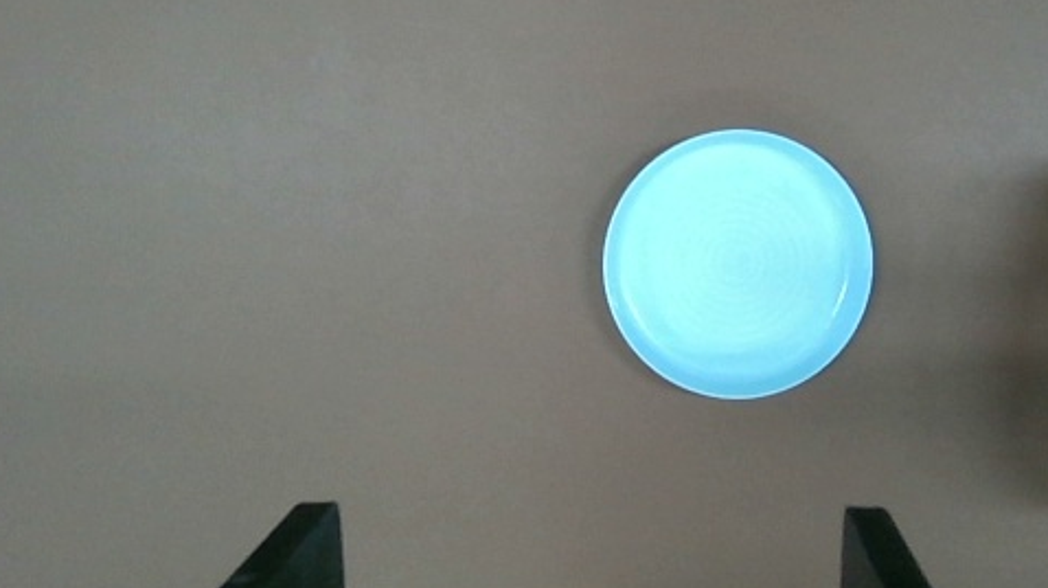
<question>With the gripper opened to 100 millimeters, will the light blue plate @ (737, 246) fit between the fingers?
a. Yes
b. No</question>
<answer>b. No</answer>
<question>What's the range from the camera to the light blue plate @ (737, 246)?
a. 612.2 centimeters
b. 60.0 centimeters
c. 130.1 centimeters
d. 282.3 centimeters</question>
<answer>b. 60.0 centimeters</answer>
